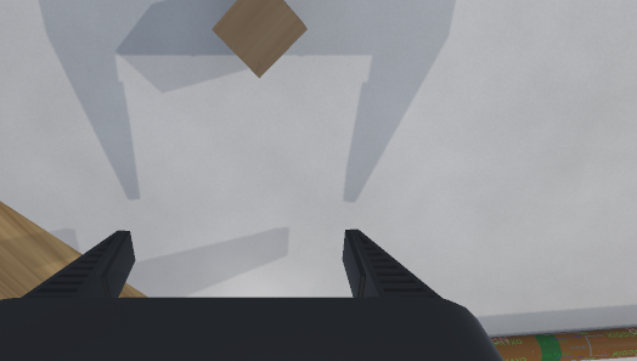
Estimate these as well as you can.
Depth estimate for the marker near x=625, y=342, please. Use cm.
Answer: Estimated at 20.1 cm.
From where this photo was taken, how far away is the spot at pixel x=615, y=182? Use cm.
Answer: Approximately 17.6 cm.
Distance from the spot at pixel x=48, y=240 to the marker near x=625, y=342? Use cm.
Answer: Best guess: 25.3 cm.
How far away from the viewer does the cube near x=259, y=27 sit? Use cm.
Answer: Roughly 11.7 cm from the viewpoint.
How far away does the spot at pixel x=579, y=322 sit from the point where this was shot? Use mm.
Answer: Maybe 208 mm.
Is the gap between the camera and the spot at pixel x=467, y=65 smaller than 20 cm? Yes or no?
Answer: Yes.
